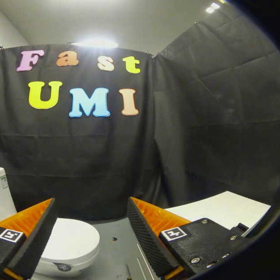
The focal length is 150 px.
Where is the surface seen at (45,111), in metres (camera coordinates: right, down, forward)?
(-0.785, -0.285, 1.035)

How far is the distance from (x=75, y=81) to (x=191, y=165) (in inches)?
50.25

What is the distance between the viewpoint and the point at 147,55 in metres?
1.509

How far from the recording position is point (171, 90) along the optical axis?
1208mm

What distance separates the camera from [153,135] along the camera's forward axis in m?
1.294

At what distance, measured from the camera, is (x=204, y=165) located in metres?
0.856

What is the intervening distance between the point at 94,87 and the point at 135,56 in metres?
0.728

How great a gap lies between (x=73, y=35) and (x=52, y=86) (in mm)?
2157

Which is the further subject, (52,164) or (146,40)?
(146,40)

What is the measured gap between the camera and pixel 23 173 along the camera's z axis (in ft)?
2.873

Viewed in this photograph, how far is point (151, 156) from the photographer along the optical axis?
1.257 m

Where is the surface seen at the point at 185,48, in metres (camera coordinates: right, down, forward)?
(0.496, -0.908, 1.027)

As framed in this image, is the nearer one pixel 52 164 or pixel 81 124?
pixel 52 164

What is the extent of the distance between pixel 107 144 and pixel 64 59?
113.3cm

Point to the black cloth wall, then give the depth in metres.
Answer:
[81, 160], 1.078 metres

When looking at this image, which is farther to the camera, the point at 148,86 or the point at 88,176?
the point at 148,86

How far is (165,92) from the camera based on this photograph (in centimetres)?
127.6

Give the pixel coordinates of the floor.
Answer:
(113, 249)

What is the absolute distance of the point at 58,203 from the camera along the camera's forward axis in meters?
0.964
